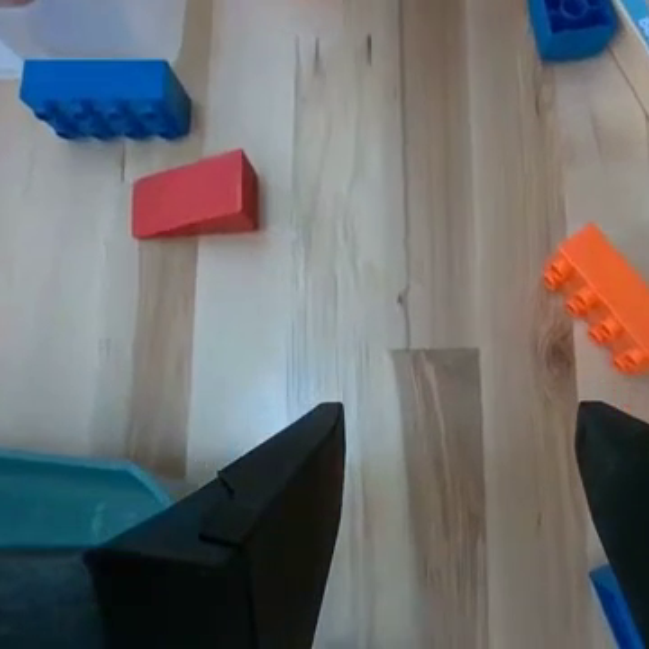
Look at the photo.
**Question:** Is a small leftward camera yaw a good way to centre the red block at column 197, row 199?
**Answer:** Yes

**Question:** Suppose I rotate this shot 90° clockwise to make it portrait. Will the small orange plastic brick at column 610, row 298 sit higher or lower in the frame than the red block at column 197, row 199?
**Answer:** Lower

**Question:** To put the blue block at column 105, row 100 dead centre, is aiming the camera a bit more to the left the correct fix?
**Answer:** Yes

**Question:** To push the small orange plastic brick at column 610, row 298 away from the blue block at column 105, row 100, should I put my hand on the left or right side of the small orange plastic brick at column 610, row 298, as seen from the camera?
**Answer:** Left

